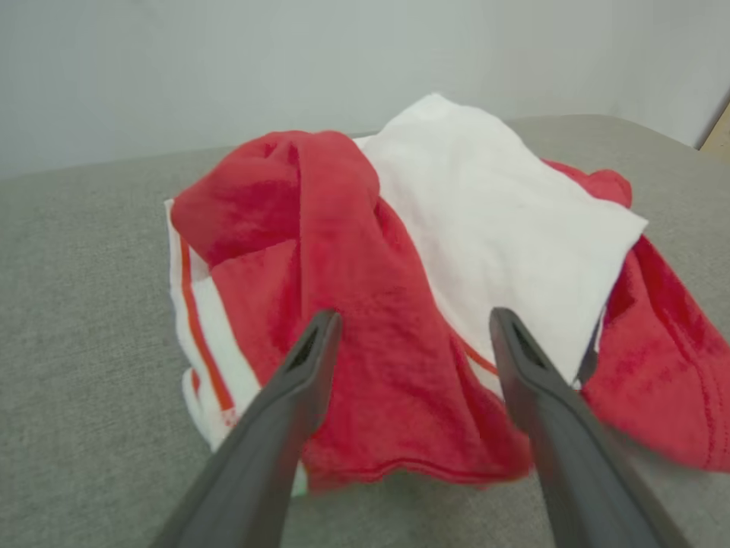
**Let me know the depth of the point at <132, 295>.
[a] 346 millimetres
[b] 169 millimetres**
b

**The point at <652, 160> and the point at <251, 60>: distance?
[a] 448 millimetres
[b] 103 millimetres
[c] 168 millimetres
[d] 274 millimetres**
a

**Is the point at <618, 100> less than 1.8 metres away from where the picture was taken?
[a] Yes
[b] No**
a

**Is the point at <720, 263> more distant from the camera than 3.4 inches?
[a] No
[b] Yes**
b

